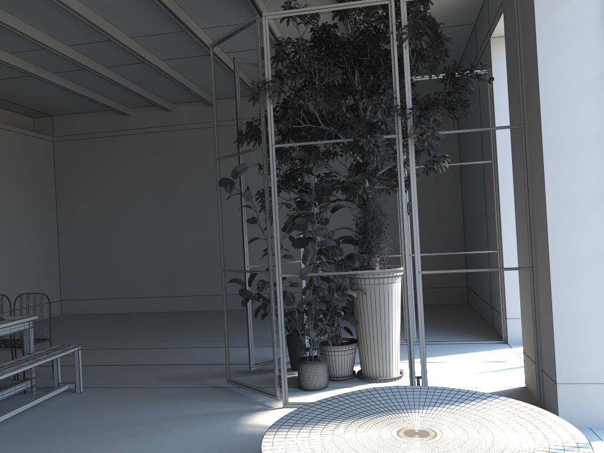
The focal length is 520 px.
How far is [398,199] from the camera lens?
6.72 metres

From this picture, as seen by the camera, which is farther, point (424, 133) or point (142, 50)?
point (142, 50)

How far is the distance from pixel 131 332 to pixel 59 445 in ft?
15.7

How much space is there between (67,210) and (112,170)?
134 centimetres

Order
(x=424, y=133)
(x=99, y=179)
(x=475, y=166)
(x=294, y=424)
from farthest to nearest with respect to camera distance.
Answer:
(x=99, y=179) → (x=475, y=166) → (x=424, y=133) → (x=294, y=424)

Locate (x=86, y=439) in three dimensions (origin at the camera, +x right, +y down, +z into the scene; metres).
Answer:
(-1.65, 1.63, 4.01)

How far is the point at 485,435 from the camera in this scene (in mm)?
2769

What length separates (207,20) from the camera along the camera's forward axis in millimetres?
6817

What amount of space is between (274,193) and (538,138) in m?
2.12

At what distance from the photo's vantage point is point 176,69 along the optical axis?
8739 mm

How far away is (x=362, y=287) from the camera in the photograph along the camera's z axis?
5.11 m

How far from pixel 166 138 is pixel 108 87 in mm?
1733

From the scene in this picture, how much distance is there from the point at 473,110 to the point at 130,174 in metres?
7.01

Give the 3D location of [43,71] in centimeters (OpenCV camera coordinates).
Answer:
(-411, -248, 833)

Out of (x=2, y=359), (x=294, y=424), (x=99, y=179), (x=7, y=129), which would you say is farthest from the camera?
(x=99, y=179)

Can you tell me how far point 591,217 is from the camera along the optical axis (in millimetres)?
3717

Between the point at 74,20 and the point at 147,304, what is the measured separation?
6098 millimetres

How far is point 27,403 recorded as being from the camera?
4684mm

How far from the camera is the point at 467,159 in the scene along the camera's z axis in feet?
29.2

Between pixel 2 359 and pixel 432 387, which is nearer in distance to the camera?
pixel 432 387

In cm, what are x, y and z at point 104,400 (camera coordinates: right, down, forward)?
(-189, 166, 499)

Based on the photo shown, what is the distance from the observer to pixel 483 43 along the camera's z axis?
686 centimetres

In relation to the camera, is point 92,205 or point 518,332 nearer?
point 518,332
